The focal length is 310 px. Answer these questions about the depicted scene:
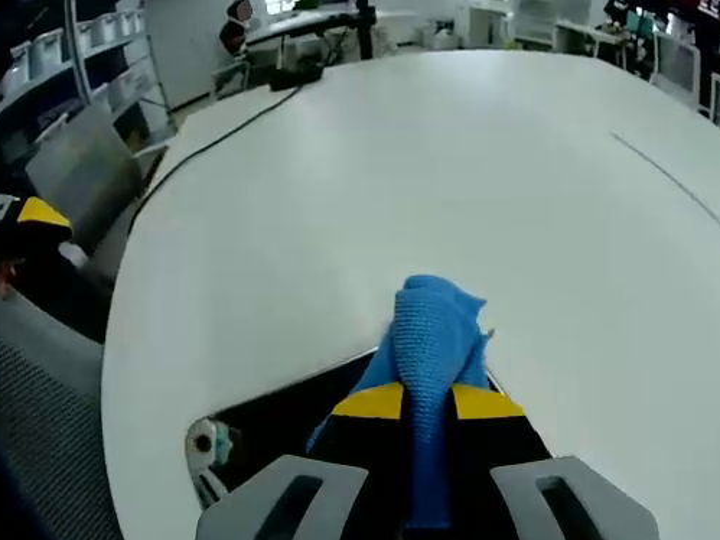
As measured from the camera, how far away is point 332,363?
0.15 m

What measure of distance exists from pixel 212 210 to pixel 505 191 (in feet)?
0.81

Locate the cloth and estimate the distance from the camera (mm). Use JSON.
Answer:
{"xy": [432, 322], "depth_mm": 111}

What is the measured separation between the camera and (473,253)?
0.572ft

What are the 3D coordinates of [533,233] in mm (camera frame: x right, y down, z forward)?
(113, -24, 176)

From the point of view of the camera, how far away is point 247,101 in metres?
0.45

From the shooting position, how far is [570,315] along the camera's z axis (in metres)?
0.14

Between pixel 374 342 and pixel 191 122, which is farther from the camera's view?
pixel 191 122

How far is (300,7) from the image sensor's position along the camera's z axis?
5.993ft

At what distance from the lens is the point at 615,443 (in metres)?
0.09

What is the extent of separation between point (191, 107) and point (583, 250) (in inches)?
174.11

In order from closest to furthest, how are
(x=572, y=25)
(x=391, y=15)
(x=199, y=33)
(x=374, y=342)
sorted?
(x=374, y=342) < (x=572, y=25) < (x=199, y=33) < (x=391, y=15)

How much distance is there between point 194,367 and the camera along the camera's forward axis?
0.15 m

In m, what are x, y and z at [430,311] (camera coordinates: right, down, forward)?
(0.027, 0.016, 0.113)

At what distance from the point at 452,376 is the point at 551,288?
9.3cm

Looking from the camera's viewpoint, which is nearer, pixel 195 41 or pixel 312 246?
pixel 312 246

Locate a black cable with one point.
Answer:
(208, 146)

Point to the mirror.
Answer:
(273, 416)

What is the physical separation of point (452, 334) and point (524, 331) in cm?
5.6

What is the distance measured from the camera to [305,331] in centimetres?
16.0
